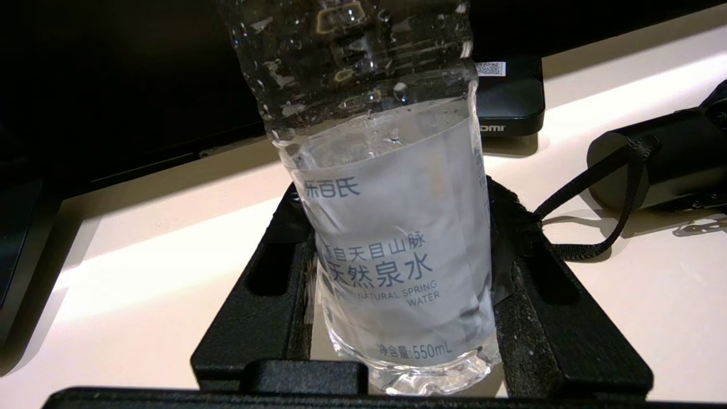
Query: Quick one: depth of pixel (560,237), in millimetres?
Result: 188 millimetres
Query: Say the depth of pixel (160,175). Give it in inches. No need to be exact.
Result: 11 inches
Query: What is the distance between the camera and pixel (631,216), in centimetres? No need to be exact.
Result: 19 centimetres
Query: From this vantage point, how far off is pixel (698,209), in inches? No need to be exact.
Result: 7 inches
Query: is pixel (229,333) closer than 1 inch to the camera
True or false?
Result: False
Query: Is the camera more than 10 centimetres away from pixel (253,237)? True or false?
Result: True
